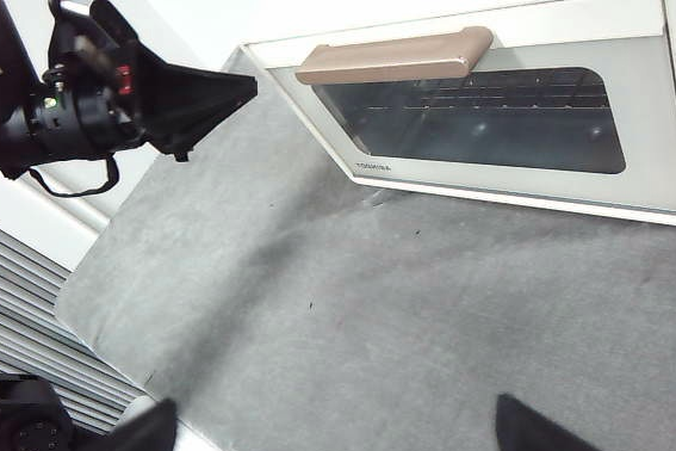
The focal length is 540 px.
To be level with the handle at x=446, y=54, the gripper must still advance 20.0 centimetres.
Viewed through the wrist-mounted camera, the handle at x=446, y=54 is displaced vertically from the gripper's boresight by 8.2 centimetres up.
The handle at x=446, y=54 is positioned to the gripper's right.
